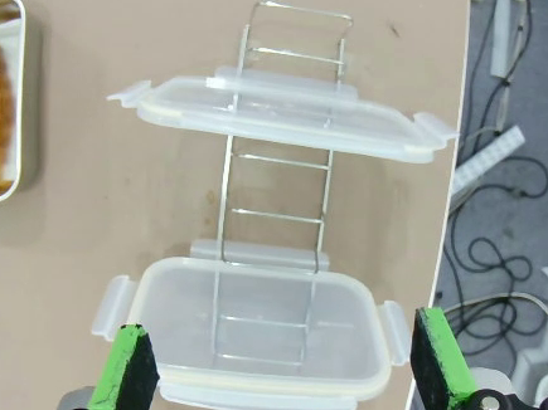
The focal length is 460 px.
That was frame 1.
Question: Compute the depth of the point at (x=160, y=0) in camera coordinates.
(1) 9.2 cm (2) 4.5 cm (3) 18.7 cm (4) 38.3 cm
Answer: 4

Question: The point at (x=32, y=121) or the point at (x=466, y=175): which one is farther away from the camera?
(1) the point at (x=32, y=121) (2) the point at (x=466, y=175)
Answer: 2

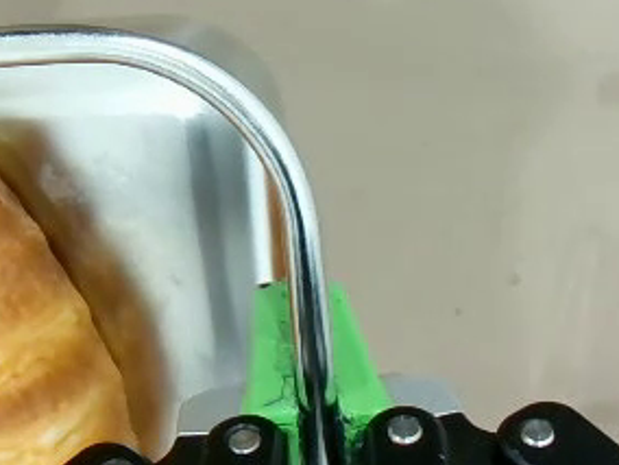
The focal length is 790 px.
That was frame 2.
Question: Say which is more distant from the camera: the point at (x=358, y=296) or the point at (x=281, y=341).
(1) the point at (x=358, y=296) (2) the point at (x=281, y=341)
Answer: 1

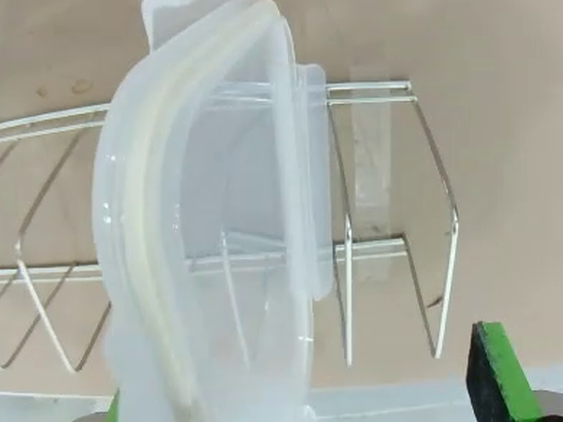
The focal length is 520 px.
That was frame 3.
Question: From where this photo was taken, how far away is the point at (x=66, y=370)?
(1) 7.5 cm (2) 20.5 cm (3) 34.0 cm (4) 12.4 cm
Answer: 3

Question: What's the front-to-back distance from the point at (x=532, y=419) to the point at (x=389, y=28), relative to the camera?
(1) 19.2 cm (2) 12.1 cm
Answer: 2

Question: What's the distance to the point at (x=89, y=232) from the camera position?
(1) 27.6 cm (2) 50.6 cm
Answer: 1

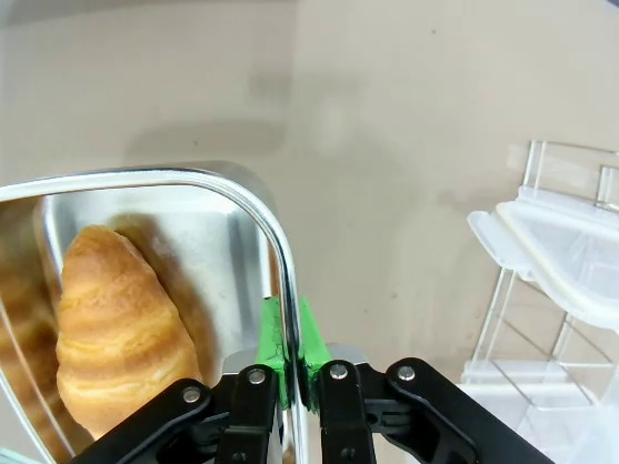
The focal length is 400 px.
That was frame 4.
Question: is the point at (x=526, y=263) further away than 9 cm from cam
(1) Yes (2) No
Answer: 1

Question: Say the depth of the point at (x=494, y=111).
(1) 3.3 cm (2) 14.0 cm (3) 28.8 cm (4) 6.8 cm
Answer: 3

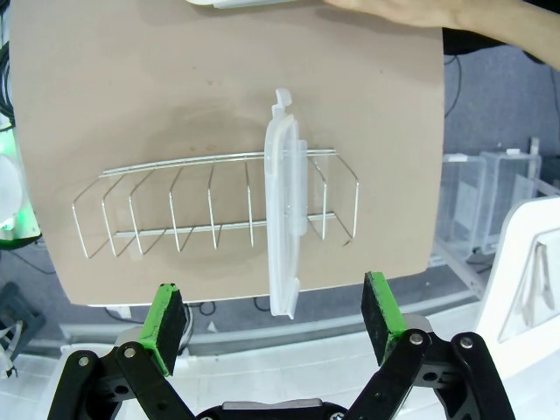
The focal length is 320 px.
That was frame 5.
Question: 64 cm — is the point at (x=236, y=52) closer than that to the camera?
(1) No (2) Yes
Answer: 2

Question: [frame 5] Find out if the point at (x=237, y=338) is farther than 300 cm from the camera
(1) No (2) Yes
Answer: 1

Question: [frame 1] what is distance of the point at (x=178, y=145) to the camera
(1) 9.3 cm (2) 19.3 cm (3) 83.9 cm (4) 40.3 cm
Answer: 4

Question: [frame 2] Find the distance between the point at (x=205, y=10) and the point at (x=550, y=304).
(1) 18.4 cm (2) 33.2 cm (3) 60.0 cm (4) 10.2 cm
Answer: 1

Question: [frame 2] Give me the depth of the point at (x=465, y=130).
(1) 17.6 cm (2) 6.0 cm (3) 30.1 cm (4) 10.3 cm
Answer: 3

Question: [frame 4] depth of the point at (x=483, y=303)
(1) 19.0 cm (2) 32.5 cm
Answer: 2

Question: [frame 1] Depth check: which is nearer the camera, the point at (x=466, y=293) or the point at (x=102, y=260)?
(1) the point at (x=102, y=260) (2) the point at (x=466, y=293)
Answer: 1

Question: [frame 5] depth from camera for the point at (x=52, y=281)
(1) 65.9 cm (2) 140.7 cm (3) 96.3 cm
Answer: 2

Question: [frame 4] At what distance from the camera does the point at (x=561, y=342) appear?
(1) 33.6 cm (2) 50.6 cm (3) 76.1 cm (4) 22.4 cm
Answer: 1

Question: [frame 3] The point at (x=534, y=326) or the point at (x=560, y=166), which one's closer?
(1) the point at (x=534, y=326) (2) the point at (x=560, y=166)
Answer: 2

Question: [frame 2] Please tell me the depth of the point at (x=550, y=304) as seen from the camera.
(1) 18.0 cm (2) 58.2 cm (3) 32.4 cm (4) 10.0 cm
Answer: 3

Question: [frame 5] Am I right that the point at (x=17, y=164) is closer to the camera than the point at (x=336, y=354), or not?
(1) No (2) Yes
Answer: 2

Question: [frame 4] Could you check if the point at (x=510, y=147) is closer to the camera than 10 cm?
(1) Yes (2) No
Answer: 2

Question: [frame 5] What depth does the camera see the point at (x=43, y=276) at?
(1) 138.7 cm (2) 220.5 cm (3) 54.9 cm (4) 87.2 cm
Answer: 1

